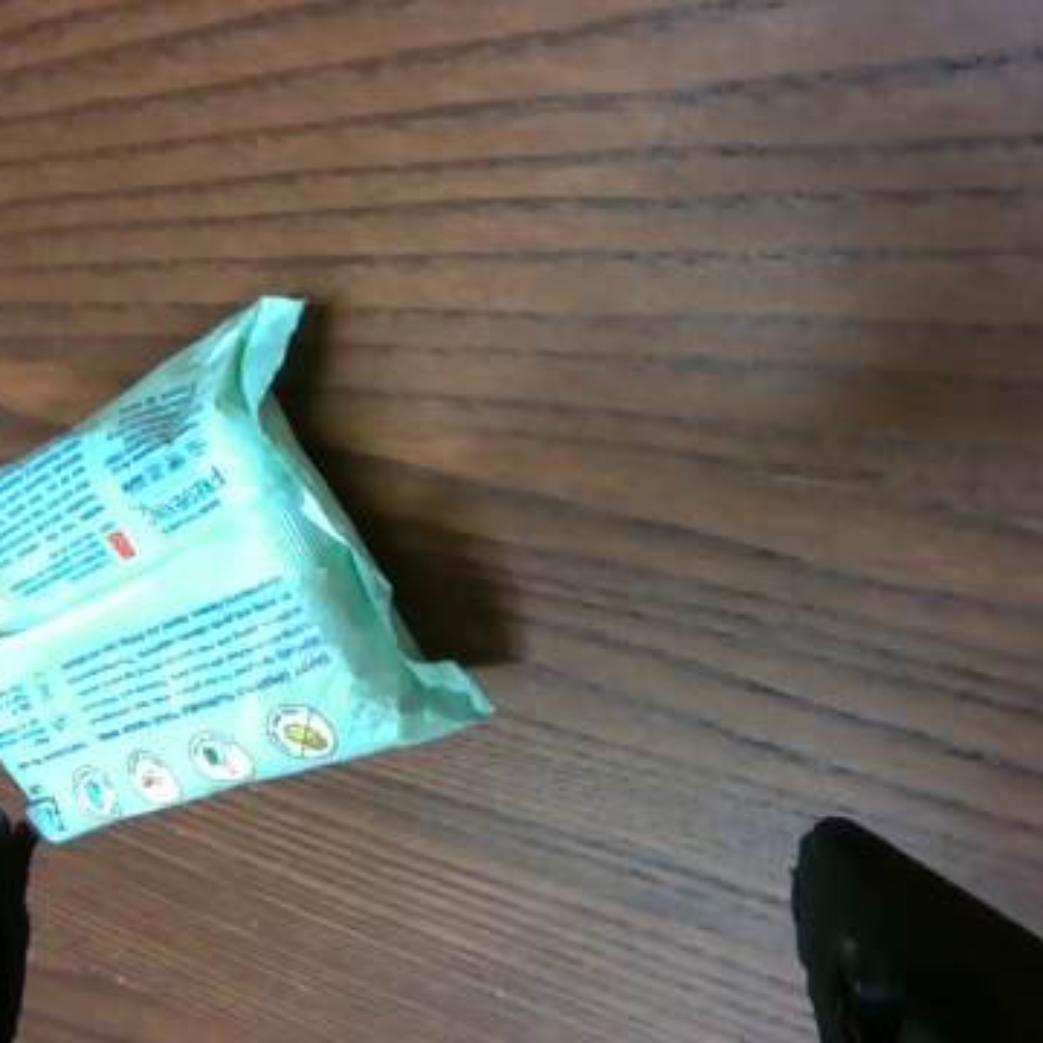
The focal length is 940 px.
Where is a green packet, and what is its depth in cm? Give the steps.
Position in the image: (143, 589)
Opposite edges: (86, 421), (255, 780)
Apparent size = √((255 − 86)² + (780 − 421)²) = 397 px
Physical size ≈ 7.0 cm
Depth = focal length × physical size ÷ apparent size = 940 × 7.0 ÷ 397 = 16.6 cm
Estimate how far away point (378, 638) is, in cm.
15.1
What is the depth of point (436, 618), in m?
0.171
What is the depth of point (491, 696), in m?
0.172
